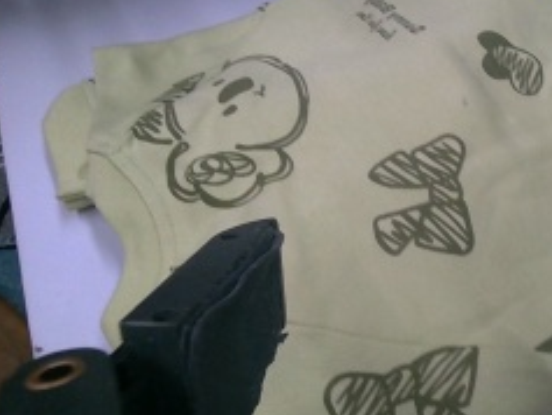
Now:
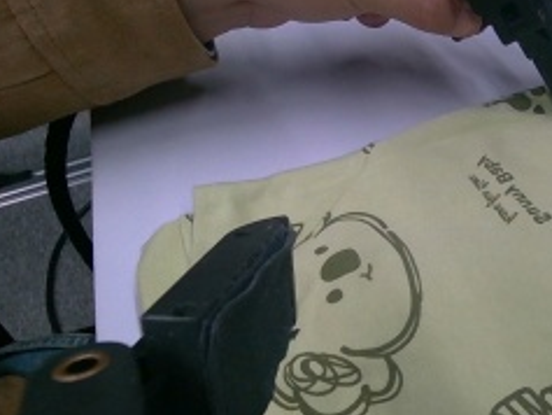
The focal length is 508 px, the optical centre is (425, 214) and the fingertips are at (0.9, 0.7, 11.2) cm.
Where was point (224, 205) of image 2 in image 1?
[125, 60]
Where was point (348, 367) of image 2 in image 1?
[243, 160]
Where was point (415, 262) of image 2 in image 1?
[304, 79]
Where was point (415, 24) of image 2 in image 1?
out of view
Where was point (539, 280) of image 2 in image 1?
[414, 78]
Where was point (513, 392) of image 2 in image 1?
[388, 156]
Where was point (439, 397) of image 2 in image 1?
[324, 172]
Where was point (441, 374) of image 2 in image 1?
[325, 154]
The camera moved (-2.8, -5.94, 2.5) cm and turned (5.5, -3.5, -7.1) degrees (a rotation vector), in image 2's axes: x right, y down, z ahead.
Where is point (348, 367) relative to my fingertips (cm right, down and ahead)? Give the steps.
Same point in image 1: (243, 160)
Lens distortion: small
Without the rotation = (243, 160) rotated by (-5.5, 3.5, 7.1) degrees = (283, 190)
Parallax in y = 190 − 367 = -177 px
Pixels from centre = 190 − 214 = -24 px
Depth = (focal length × move down − pixels from centre × move ahead) ÷ parallax = (508 × (-5.94) − (-24) × 2.5) ÷ (-177) = (-3017.52 − (-60)) ÷ (-177) = -2957.52 ÷ (-177) = 16.7 cm
Right of the camera = (x − centre x) × depth ÷ focal length = (348 − 425) × 16.7 ÷ 508 = -2.5 cm
Down from the camera = (y − centre y) × depth ÷ focal length = (367 − 214) × 16.7 ÷ 508 = 5.0 cm
Offset = (right, down, depth) − fingertips = (-2.5, 5.0, 16.7) − (0.9, 0.7, 11.2) = (-3.4, 4.3, 5.5) cm
Would the fingertips close on that exact spot? no
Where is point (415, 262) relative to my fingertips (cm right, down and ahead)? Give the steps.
Same point in image 1: (304, 79)
Lens distortion: small
Without the rotation = (304, 79) rotated by (-5.5, 3.5, 7.1) degrees = (353, 120)
Parallax in y = 120 − 262 = -142 px
Pixels from centre = 120 − 214 = -94 px
Depth = (focal length × move down − pixels from centre × move ahead) ÷ parallax = (508 × (-5.94) − (-94) × 2.5) ÷ (-142) = (-3017.52 − (-235)) ÷ (-142) = -2782.52 ÷ (-142) = 19.6 cm
Right of the camera = (x − centre x) × depth ÷ focal length = (415 − 425) × 19.6 ÷ 508 = -0.4 cm
Down from the camera = (y − centre y) × depth ÷ focal length = (262 − 214) × 19.6 ÷ 508 = 1.9 cm
Offset = (right, down, depth) − fingertips = (-0.4, 1.9, 19.6) − (0.9, 0.7, 11.2) = (-1.3, 1.2, 8.4) cm
Would the fingertips close on that exact spot? no
